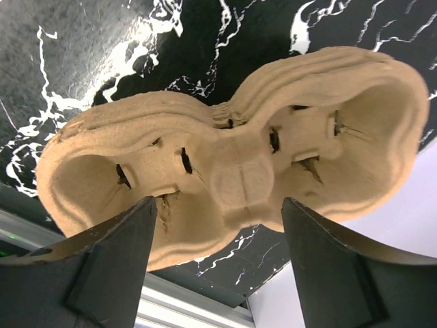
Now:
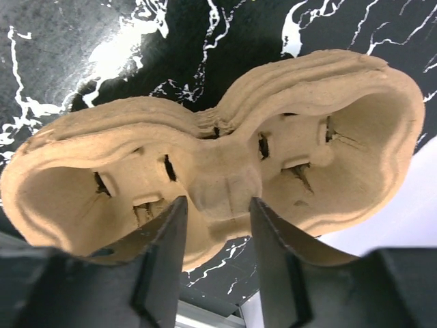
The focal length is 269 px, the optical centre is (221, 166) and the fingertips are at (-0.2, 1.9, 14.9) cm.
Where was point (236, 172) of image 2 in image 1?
[250, 161]
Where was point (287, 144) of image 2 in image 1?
[296, 138]
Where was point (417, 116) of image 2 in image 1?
[422, 106]
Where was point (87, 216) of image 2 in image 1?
[110, 205]
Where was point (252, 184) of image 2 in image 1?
[265, 172]
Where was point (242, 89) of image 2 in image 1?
[254, 84]
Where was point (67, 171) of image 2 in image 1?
[93, 161]
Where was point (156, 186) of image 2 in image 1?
[172, 178]
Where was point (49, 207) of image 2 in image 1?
[77, 194]
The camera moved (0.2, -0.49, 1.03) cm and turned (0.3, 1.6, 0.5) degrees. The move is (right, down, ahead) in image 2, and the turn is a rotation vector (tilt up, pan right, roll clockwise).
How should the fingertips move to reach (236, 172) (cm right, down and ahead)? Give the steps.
Match in image 1: (250, 161)
Lens distortion: small
With the camera's turn undone = (250, 161) rotated by (-0.3, -1.6, -0.5) degrees = (242, 162)
Parallax in y = 162 - 172 = -10 px
Pixels from centre = 162 - 166 = -4 px
Depth = (focal length × move down - pixels from centre × move ahead) / parallax = (269 × (-0.49) - (-4) × 1.03) / (-10) = (-131.81 - (-4.12)) / (-10) = -127.69 / (-10) = 12.8 cm
Right of the camera = (x - centre x) × depth / focal length = (236 - 221) × 12.8 / 269 = 0.7 cm
Down from the camera = (y - centre y) × depth / focal length = (172 - 166) × 12.8 / 269 = 0.3 cm
From the fingertips = (right, down, depth) - fingertips = (0.7, 0.3, 12.8) - (-0.2, 1.9, 14.9) = (0.9, -1.6, -2.1) cm
Is that point where the fingertips would close? no
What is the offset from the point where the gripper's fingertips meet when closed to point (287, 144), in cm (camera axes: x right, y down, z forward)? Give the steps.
Match in image 1: (296, 138)
Lens distortion: small
With the camera's turn undone = (296, 138) rotated by (-0.3, -1.6, -0.5) degrees = (288, 139)
Parallax in y = 139 - 144 = -5 px, too small to triangulate
Depth by eye ≈ 17.7 cm
Right of the camera = (x - centre x) × depth / focal length = (287 - 221) × 17.7 / 269 = 4.3 cm
Down from the camera = (y - centre y) × depth / focal length = (144 - 166) × 17.7 / 269 = -1.4 cm
From the fingertips = (right, down, depth) - fingertips = (4.3, -1.4, 17.7) - (-0.2, 1.9, 14.9) = (4.5, -3.3, 2.8) cm
Is that point where the fingertips would close? no
